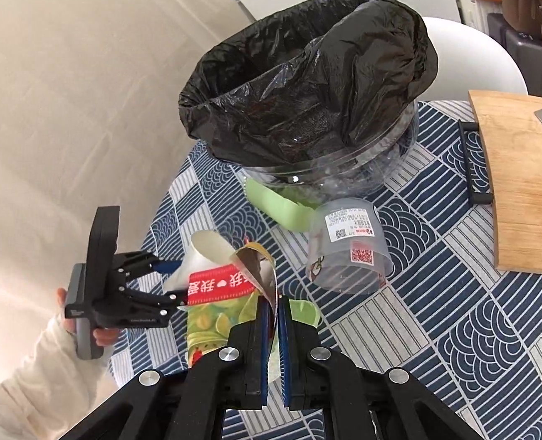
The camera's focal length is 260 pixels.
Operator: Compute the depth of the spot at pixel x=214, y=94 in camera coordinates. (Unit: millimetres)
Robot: 292 millimetres
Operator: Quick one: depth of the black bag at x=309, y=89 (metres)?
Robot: 0.150 metres
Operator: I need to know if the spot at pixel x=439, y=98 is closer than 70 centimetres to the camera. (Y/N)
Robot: Y
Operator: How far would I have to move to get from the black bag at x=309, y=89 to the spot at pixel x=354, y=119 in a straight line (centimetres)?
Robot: 4.1 centimetres
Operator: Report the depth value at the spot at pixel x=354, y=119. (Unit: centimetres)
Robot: 16.8 centimetres
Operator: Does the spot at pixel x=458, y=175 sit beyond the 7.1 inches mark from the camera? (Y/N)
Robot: Y
